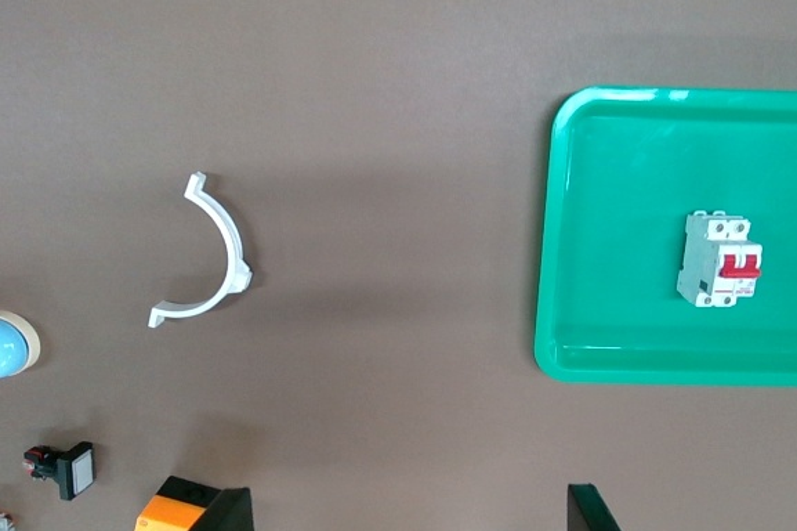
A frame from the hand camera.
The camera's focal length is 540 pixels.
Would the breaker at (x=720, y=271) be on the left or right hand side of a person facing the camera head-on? Left
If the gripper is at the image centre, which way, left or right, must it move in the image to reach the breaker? Right
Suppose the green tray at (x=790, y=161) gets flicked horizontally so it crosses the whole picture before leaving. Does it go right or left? Left
